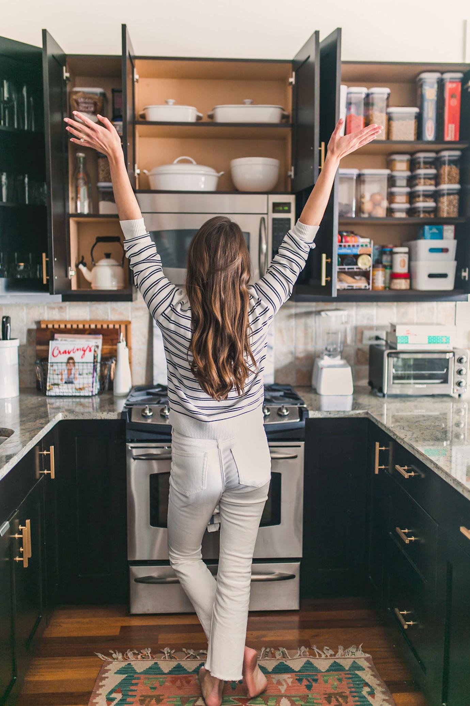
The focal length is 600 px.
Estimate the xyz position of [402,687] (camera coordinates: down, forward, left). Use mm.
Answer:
(1165, 2090, -584)

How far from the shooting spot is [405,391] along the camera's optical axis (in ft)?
9.19

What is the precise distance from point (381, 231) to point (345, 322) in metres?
0.50

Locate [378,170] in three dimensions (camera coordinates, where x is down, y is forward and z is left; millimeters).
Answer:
(-870, 2861, -686)

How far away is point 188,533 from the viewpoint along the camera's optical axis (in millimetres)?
1884

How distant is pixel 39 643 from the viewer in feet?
7.51

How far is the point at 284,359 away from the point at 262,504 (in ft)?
4.50

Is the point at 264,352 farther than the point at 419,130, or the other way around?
the point at 419,130

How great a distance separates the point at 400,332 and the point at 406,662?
1.36 m

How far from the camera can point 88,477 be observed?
2.56 metres

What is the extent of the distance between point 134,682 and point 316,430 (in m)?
1.19

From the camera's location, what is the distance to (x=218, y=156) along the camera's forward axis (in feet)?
10.0

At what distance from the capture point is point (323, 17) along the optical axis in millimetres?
2971

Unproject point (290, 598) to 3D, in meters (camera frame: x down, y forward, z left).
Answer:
(1.06, 2.60, -0.24)

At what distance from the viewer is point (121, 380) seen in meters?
2.87

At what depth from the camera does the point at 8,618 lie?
70.5 inches

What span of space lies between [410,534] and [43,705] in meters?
1.36

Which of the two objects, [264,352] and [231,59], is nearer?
[264,352]

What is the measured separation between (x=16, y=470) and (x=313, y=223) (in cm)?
120

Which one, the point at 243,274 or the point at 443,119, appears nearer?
the point at 243,274

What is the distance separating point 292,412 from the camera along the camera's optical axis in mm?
2568
